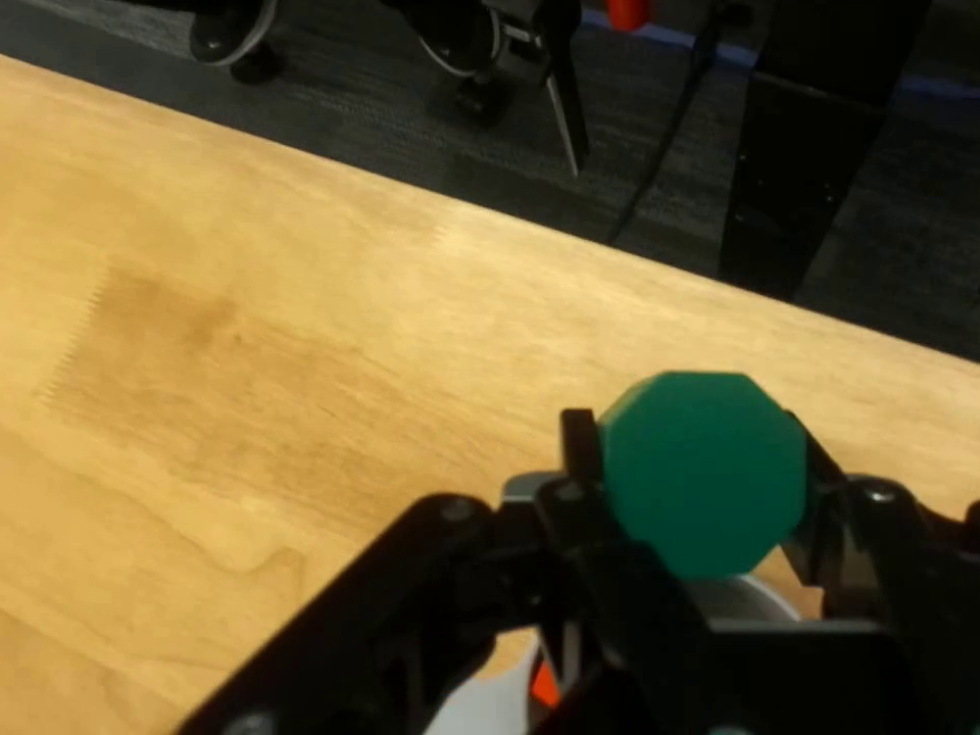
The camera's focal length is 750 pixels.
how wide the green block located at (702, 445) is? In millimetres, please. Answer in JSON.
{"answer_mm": 37}
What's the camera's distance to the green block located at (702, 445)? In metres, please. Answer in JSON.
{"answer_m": 0.140}
